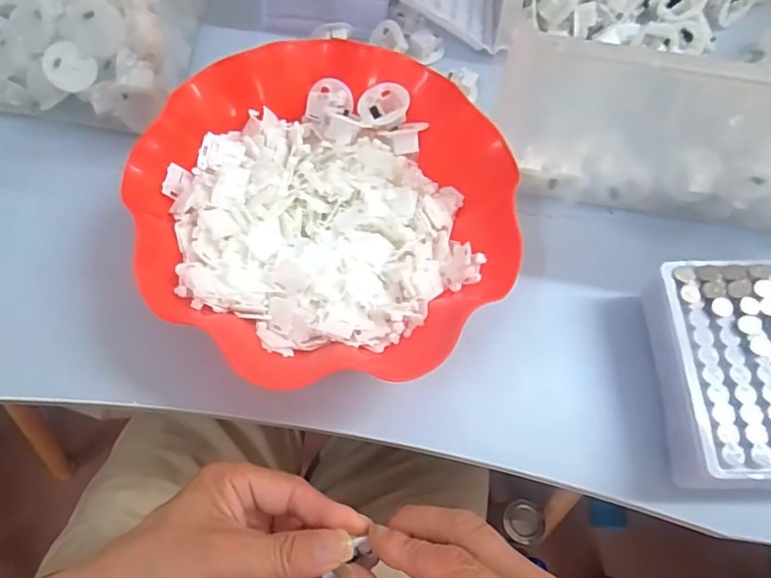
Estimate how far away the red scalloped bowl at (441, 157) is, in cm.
33.4
